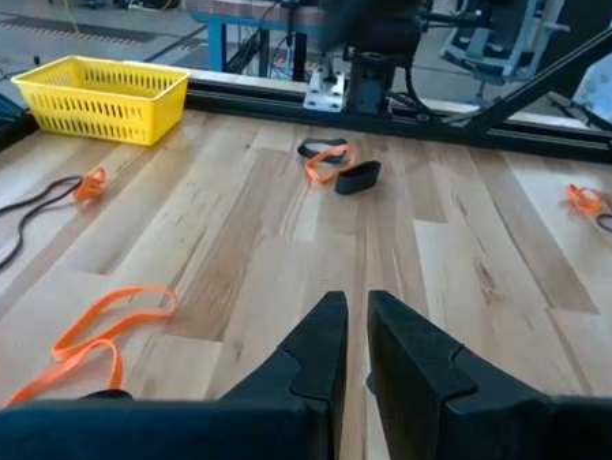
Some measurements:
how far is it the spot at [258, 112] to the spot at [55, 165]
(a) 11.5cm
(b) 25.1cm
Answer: b
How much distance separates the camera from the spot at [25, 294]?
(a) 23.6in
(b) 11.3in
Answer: b
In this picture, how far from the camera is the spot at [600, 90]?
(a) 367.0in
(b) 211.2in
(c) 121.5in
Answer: c
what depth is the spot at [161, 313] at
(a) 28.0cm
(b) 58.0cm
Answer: a
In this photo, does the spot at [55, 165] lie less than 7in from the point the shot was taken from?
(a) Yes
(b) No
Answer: b
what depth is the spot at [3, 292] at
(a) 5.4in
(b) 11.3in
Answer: b
